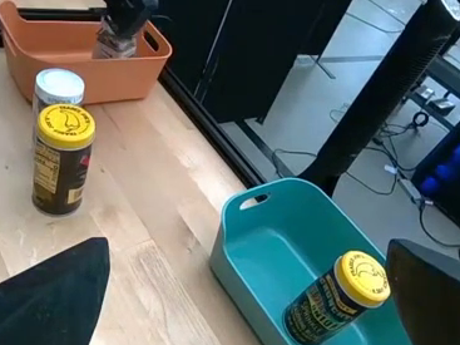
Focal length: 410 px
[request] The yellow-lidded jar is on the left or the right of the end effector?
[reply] right
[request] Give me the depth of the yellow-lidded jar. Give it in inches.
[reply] 13.6
